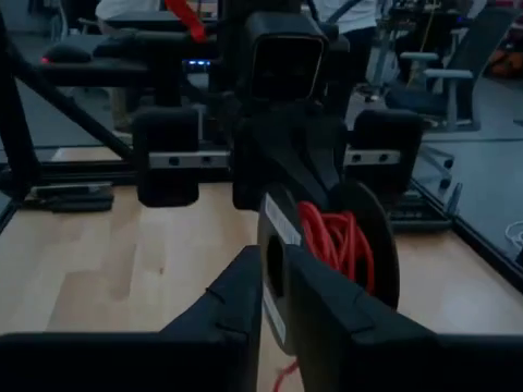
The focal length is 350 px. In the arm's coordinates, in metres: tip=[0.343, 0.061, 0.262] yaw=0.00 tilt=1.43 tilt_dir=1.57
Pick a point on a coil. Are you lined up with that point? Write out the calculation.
Coil: pixel (348, 246)
Where the gripper would land, going straight down: below the image
Offset right in the image ≈ 0.035 m
Offset up in the image ≈ 0.030 m
Image right, in the arm's axes = (cos(yaw), sin(yaw)) = (cos(0.00), sin(0.00)) = (1.000, 0.000)
Image up, in the arm's axes = (-sin(yaw), cos(yaw)) = (0.000, 1.000)
Move = offset right × image right + offset up × image up = 0.035 × (1.000, 0.000) + 0.030 × (0.000, 1.000) = (0.035, 0.030) m
Target = tip + move = (0.343, 0.061) + (0.035, 0.030) = (0.378, 0.091) m
Distance to move = √(0.035² + 0.030²) = 0.046 m
Lined up (within 0.02 m)? 0.046 ≥ 0.02, so no
